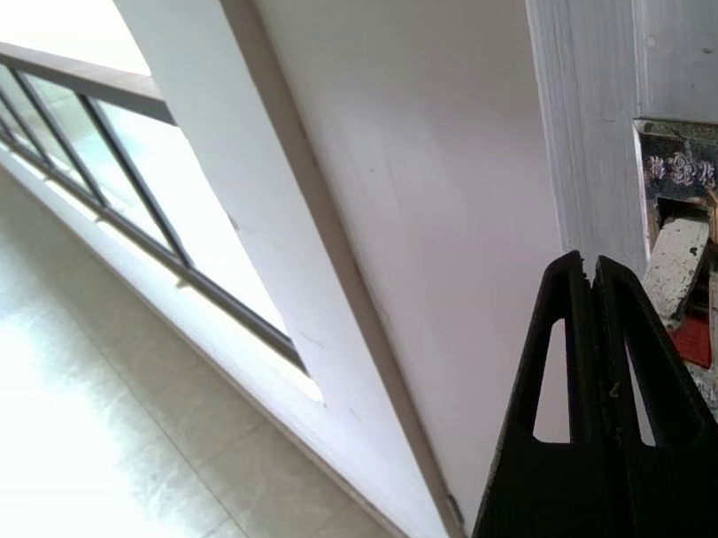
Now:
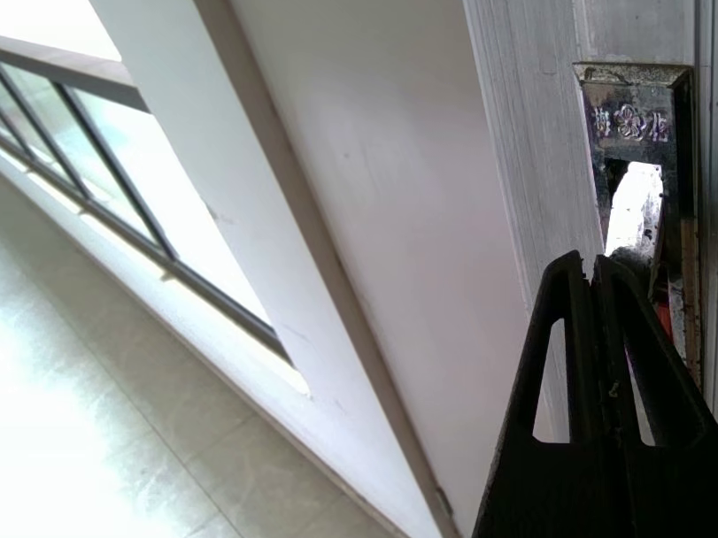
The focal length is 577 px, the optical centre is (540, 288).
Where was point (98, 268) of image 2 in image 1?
[112, 274]
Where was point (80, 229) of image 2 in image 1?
[96, 236]
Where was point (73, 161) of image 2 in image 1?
[91, 169]
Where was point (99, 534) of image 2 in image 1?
[111, 537]
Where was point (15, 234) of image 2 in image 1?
[31, 240]
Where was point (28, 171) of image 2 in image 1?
[46, 178]
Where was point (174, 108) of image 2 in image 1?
[203, 122]
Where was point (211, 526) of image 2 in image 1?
[221, 532]
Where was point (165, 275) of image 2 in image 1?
[180, 283]
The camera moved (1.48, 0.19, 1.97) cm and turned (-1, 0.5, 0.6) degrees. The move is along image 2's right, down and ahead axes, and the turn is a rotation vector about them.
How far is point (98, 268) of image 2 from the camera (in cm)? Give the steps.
Match in image 1: (112, 274)
Lens distortion: small
Without the rotation = (112, 274) rotated by (1, -0.5, -0.6) degrees = (104, 268)
Parallax in x = 104 - 98 = 6 px, too small to triangulate
Depth by eye ≈ 319.9 cm
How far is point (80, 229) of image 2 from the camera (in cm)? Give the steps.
Match in image 1: (96, 236)
Lens distortion: small
Without the rotation = (96, 236) rotated by (1, -0.5, -0.6) degrees = (87, 230)
Parallax in x = 87 - 80 = 7 px, too small to triangulate
Depth by eye ≈ 288.1 cm
